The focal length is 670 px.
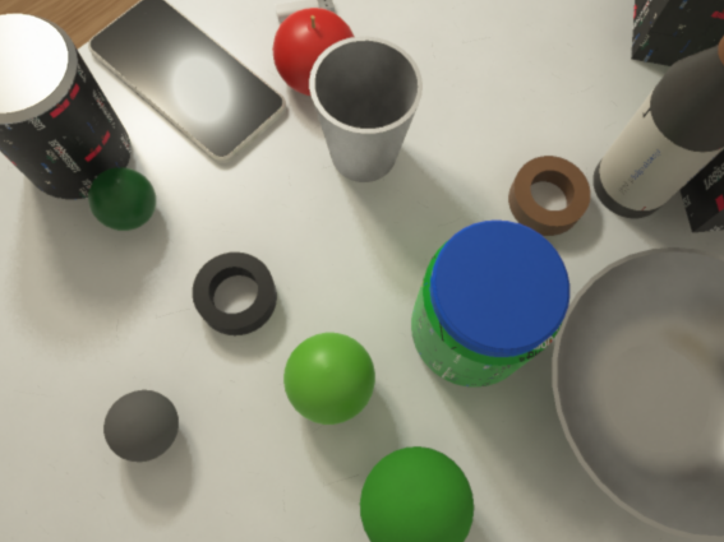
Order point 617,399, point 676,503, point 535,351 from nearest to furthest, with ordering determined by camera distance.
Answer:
1. point 535,351
2. point 676,503
3. point 617,399

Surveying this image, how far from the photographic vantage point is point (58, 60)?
393 mm

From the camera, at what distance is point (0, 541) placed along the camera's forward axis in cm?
41.3

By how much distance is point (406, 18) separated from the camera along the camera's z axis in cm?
54.1

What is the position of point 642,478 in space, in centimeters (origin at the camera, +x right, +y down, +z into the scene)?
(17.8, 13.2, 41.6)

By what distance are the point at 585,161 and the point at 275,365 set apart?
0.904 ft

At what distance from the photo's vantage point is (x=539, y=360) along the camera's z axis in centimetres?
45.3

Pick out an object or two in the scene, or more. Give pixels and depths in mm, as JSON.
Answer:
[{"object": "can", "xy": [36, 102], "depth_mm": 384}, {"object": "jar", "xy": [489, 302], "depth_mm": 358}, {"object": "ball", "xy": [416, 506], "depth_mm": 359}]

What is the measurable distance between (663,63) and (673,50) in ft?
0.054

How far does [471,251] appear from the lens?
367 mm

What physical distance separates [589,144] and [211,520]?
37.7 centimetres

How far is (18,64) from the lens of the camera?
1.285ft

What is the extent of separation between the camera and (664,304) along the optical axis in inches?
17.64

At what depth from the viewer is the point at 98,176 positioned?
1.476 ft

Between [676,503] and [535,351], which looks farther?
[676,503]

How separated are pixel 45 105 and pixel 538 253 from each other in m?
0.288

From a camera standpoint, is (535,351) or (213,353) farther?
(213,353)

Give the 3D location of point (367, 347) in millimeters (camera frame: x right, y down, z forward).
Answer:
(4, 52, 454)
